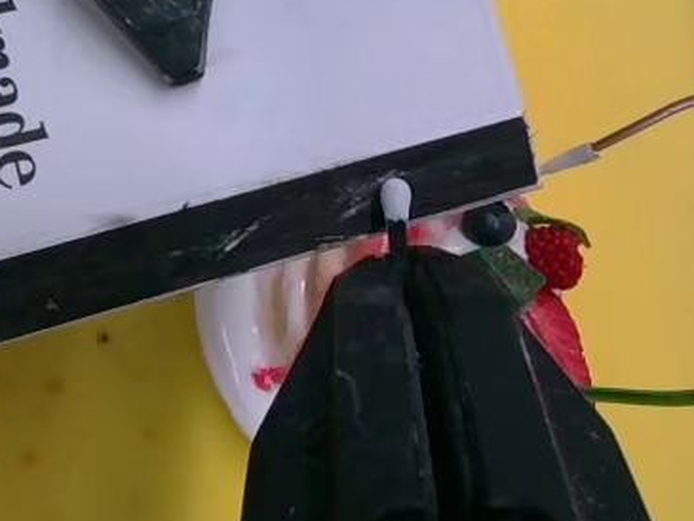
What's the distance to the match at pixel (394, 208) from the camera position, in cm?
Depth: 10.9cm.
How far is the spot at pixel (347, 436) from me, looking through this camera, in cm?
It's 6.6cm away.
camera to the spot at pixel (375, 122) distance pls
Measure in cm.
The spot at pixel (375, 122) sits about 11.2cm away.
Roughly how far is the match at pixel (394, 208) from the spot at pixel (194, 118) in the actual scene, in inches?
It's about 1.3in.
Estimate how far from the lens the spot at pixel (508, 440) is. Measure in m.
Maybe 0.066m.
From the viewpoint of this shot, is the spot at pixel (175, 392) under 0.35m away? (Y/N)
Y
